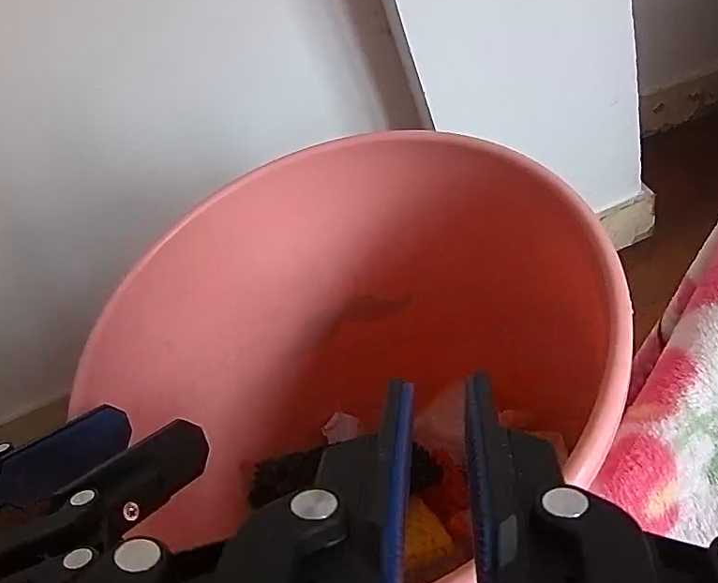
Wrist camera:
1. Camera-to-point at [276, 325] range?
0.340 m
2. Which has more distance from the camera: the point at [152, 60] or the point at [183, 409]?
the point at [152, 60]
3. Which is the closer of the two, the point at [490, 286] or the point at [702, 437]?
the point at [702, 437]
